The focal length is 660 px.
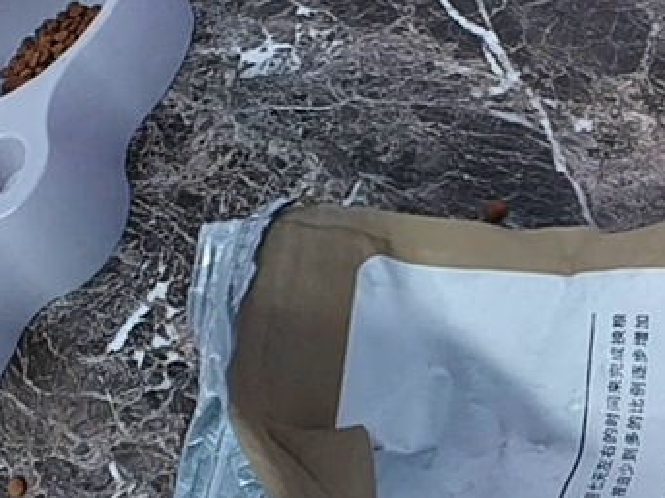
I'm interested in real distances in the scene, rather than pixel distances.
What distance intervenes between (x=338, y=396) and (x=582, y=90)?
206mm

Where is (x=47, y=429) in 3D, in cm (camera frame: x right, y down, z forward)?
(-12.4, 7.6, 26.2)

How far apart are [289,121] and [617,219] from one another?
15.1 centimetres

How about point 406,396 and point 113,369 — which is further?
point 113,369

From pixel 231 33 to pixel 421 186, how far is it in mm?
143

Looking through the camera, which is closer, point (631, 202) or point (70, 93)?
point (631, 202)

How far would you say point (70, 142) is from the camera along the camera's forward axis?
276 millimetres

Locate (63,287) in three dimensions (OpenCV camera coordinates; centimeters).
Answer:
(-12.3, 1.7, 28.5)

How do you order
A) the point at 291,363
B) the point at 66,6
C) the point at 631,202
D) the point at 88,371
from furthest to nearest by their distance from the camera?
the point at 66,6 > the point at 88,371 > the point at 631,202 > the point at 291,363

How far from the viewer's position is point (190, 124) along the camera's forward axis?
315 millimetres

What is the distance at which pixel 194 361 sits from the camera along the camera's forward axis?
26.1 cm

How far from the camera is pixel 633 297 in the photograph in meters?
0.13

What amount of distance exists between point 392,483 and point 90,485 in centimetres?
17.1

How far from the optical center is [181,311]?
27.3 cm

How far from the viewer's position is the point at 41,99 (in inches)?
10.88

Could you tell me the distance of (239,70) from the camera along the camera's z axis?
12.78 inches

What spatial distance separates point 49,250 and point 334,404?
7.31 inches

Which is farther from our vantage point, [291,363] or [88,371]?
[88,371]

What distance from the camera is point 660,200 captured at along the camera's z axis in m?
0.25

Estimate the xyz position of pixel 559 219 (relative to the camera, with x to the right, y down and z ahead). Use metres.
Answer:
(0.090, -0.012, 0.253)

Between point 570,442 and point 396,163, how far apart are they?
176 mm

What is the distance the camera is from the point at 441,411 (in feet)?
0.46

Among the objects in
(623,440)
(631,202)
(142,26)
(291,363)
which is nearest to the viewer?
(623,440)
